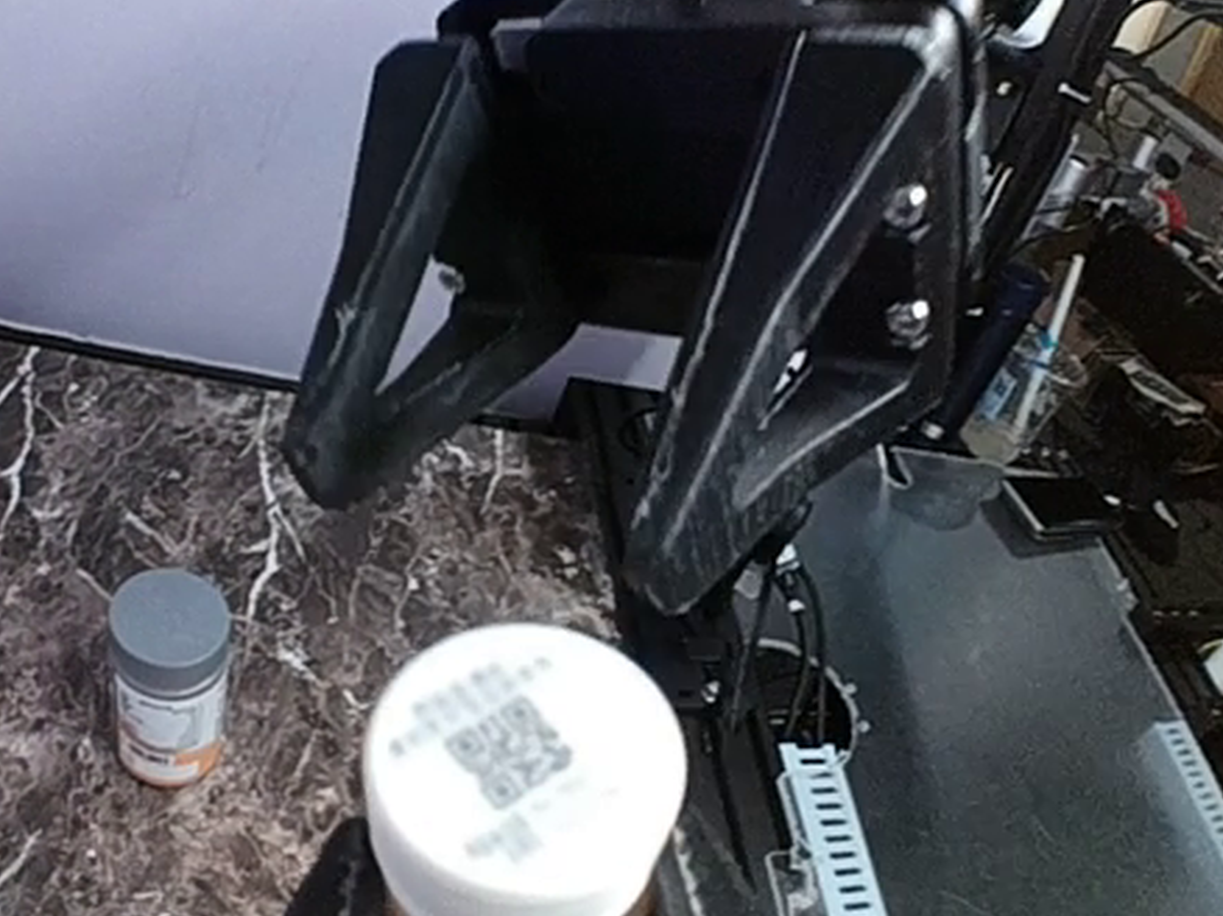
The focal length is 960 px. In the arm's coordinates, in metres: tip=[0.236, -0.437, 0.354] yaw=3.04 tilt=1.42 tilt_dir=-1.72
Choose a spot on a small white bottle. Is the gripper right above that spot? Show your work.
Small white bottle: pixel (526, 772)
Spot straight below the gripper: (521, 853)
Gap right in the picture ~ -0.008 m
Gap up in the picture ~ -0.009 m (measured parallel to the ground, though from here the point appears above the landing spot)
Picture right, in the arm's axes = (cos(yaw), sin(yaw)) = (cos(3.04), sin(3.04)) = (-0.995, 0.101)
Picture up, in the arm's axes = (-sin(yaw), cos(yaw)) = (-0.101, -0.995)
Move = gap right * picture right + gap up * picture up = -0.008 * (-0.995, 0.101) + (-0.009) * (-0.101, -0.995) = (0.009, 0.008) m
Target = tip + move = (0.236, -0.437) + (0.009, 0.008) = (0.245, -0.429) m
Length of the move = sqrt(0.009**2 + 0.008**2) = 0.012 m
Lined up (within 0.02 m)? 0.012 < 0.02, so yes
